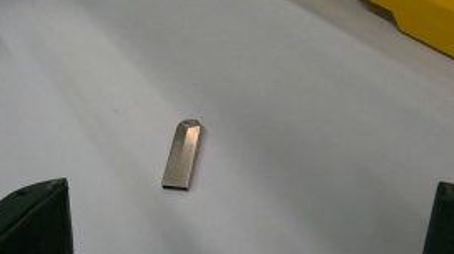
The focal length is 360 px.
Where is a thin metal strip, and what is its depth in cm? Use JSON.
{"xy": [188, 133], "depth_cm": 17.7}
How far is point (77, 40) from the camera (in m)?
0.238
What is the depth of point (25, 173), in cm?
18.2
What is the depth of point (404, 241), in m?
0.137
